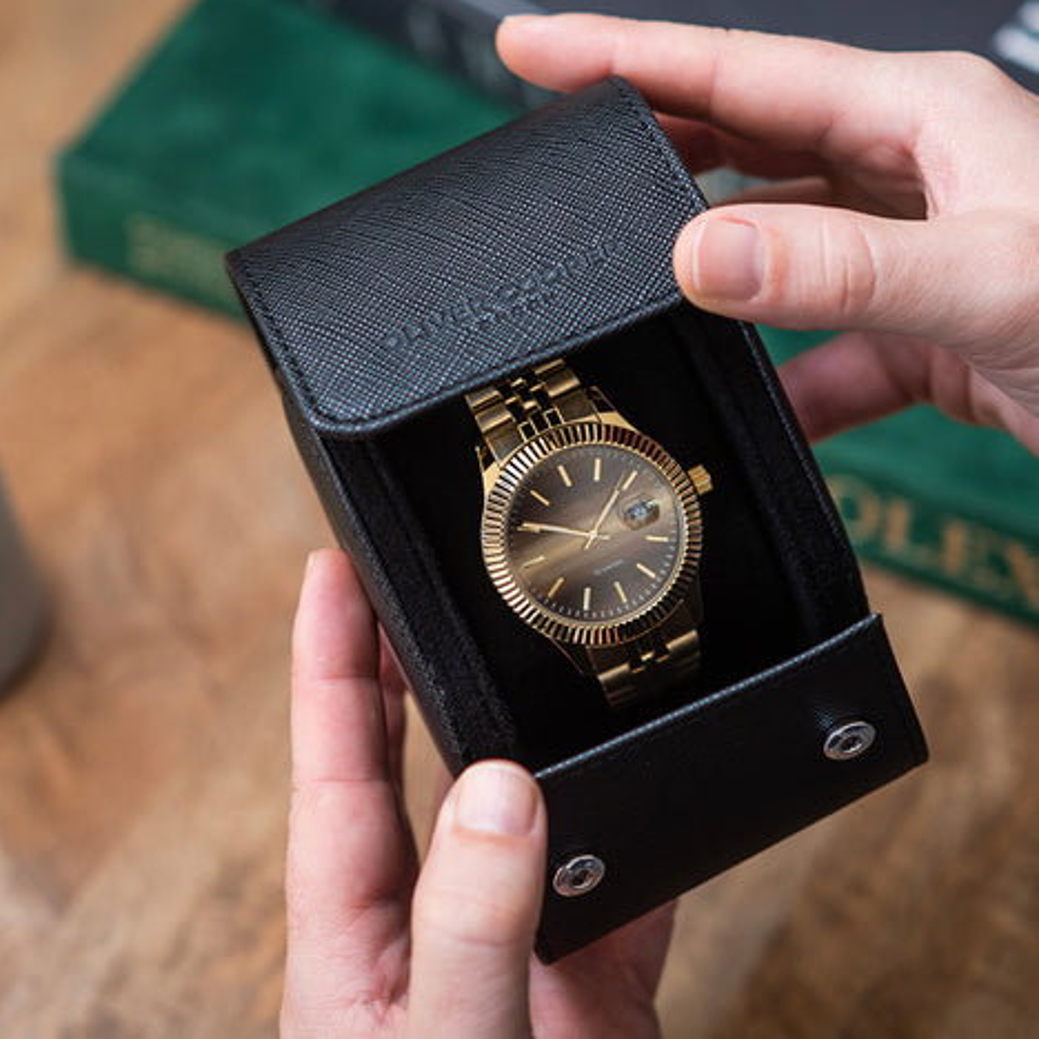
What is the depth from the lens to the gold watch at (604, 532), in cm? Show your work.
Edge pixels: (606, 398), (608, 703)
True size across the line of sight ≈ 5.2 cm
Size in pixels = √((608 - 606)² + (703 - 398)²) = 305 px
Focal length ≈ 2650 px
Distance from the camera = focal length · true size / size in pixels = 2650 · 5.2 / 305 = 45.2 cm
